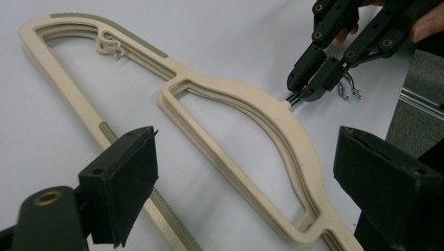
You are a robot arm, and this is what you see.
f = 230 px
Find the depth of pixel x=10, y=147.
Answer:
6 inches
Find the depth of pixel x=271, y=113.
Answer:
7 inches
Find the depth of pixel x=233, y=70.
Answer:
9 inches
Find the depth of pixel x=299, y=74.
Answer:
7 inches
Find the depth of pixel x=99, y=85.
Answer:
8 inches
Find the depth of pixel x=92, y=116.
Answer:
7 inches
